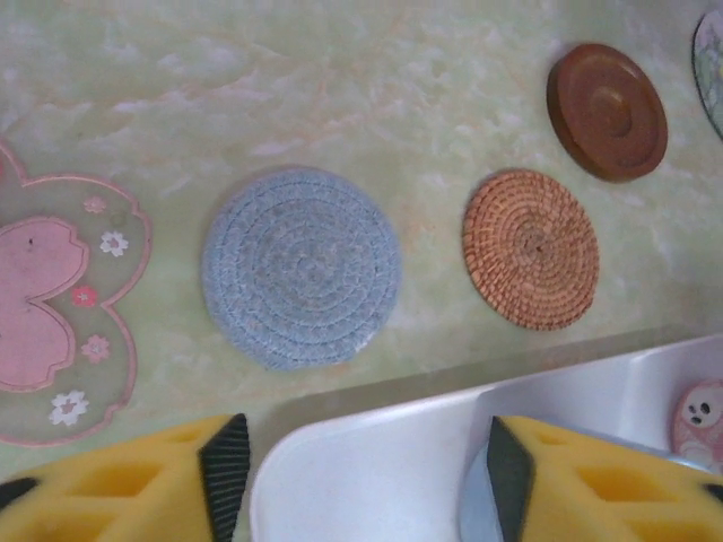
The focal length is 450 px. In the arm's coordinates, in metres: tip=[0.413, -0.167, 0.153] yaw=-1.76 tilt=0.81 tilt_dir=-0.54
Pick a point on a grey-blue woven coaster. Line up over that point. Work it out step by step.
Grey-blue woven coaster: pixel (301, 268)
Spot straight below the gripper: (272, 390)
Offset right in the picture: about 0.010 m
Offset up in the picture: about 0.062 m
Picture right, in the arm's axes = (cos(yaw), sin(yaw)) = (cos(-1.76), sin(-1.76)) = (-0.188, -0.982)
Picture up, in the arm's axes = (-sin(yaw), cos(yaw)) = (0.982, -0.188)
Move = offset right * picture right + offset up * picture up = 0.010 * (-0.188, -0.982) + 0.062 * (0.982, -0.188) = (0.059, -0.021) m
New position = tip + move = (0.413, -0.167) + (0.059, -0.021) = (0.472, -0.188) m
Length of the move = sqrt(0.059^2 + (-0.021)^2) = 0.063 m
Lined up before the move (within 0.02 m)? 0.063 >= 0.02, so no
